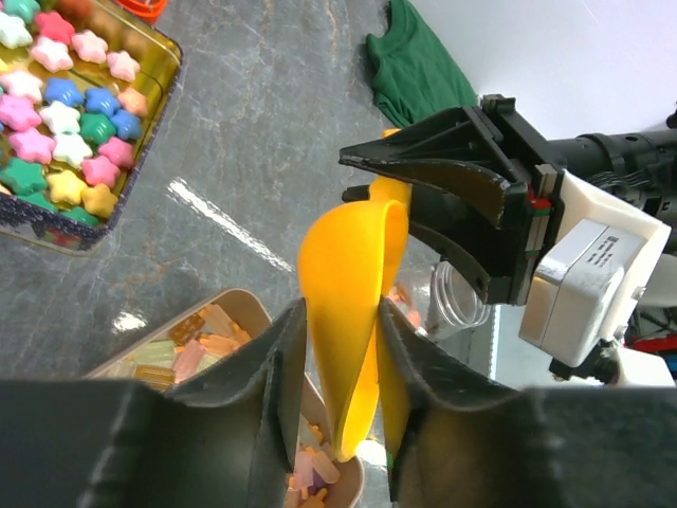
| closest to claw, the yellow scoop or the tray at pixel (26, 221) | yellow scoop |
